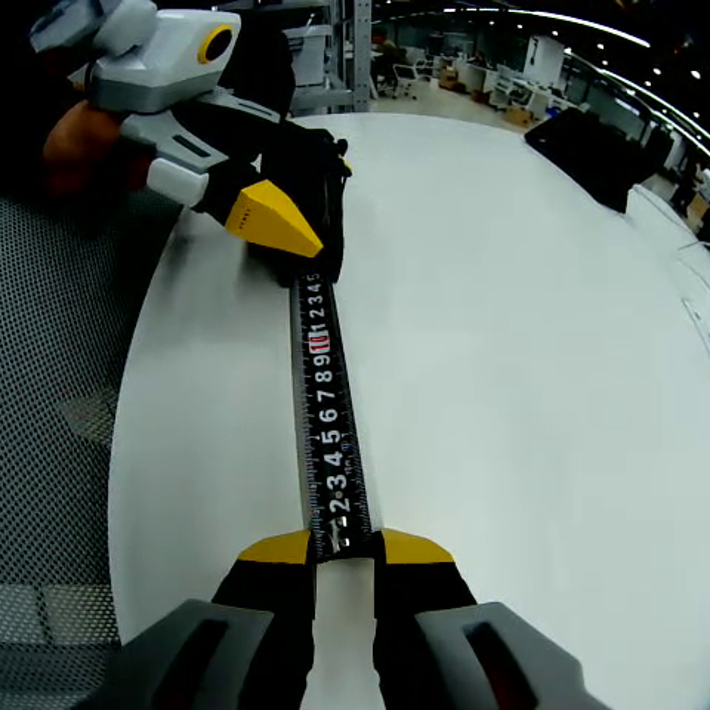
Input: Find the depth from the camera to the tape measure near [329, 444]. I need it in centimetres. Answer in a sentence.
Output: In camera coordinates, the tape measure near [329, 444] has a depth of 12.1 centimetres.
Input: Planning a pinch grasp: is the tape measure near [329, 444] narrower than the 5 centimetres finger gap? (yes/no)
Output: Yes
